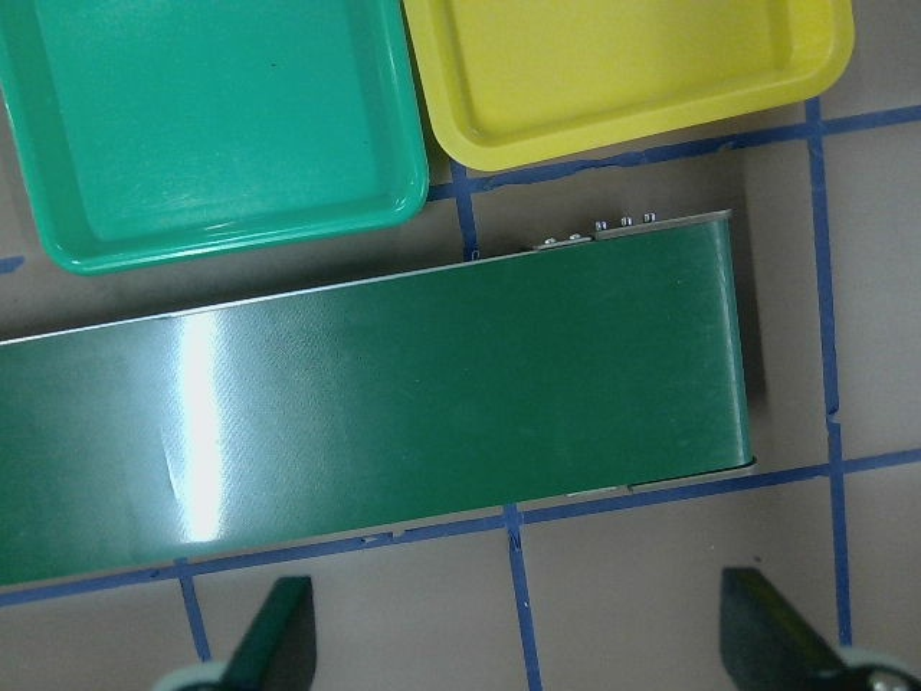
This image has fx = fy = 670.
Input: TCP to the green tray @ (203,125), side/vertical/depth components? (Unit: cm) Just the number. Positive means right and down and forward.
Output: [-18.2, -16.9, +29.5]
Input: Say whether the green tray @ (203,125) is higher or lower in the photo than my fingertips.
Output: higher
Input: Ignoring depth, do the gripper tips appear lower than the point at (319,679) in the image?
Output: no
